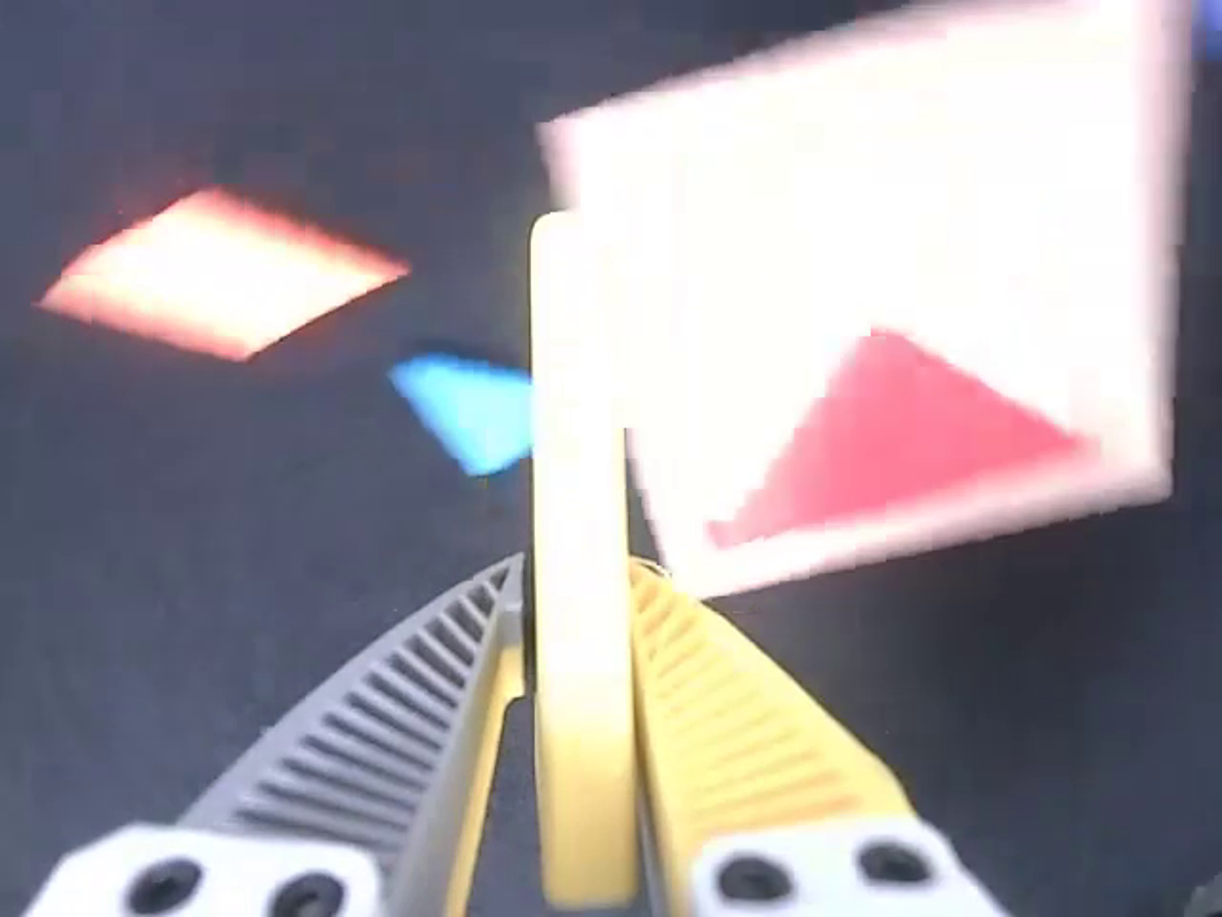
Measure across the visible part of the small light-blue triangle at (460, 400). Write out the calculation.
Physical size: about 2.6 cm
Edge pixels: (460, 358), (460, 463)
Size in pixels = 463 - 358 = 105 px
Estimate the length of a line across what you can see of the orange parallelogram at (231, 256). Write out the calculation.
Physical size: about 3.7 cm
Edge pixels: (205, 352), (247, 199)
Size in pixels = sqrt((247 - 205)^2 + (352 - 199)^2) = 159 px
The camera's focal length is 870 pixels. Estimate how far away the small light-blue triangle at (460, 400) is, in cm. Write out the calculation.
Distance = focal length * physical size / size in pixels = 870 * 2.6 / 105 = 21.5 cm
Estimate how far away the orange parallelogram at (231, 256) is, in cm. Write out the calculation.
Distance = focal length * physical size / size in pixels = 870 * 3.7 / 159 = 20.2 cm
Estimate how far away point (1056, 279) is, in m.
0.19
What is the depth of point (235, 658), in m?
0.23
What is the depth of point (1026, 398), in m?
0.20
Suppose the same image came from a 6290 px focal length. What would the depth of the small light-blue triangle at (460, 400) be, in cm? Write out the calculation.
Distance = focal length * physical size / size in pixels = 6290 * 2.6 / 105 = 155.8 cm
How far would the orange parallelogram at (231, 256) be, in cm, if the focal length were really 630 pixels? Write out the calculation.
Distance = focal length * physical size / size in pixels = 630 * 3.7 / 159 = 14.7 cm
